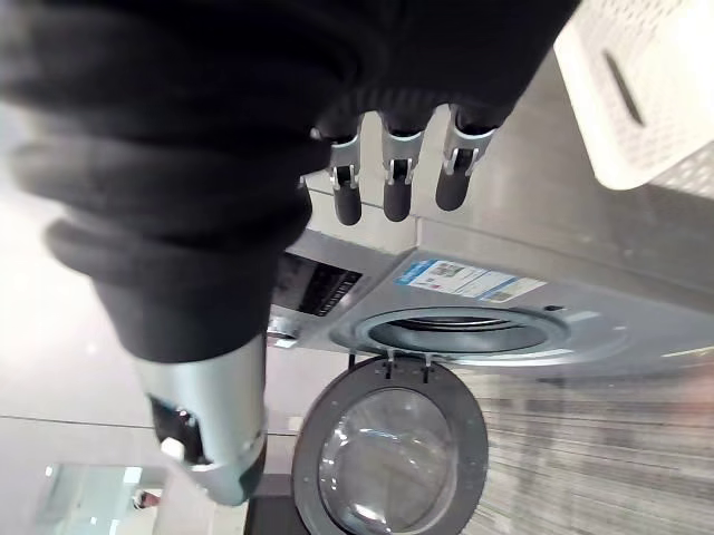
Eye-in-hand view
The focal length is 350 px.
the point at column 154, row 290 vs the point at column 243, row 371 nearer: The point at column 154, row 290
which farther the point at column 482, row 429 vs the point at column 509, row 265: The point at column 482, row 429
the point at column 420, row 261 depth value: 29 cm
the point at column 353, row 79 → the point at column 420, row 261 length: 24 cm
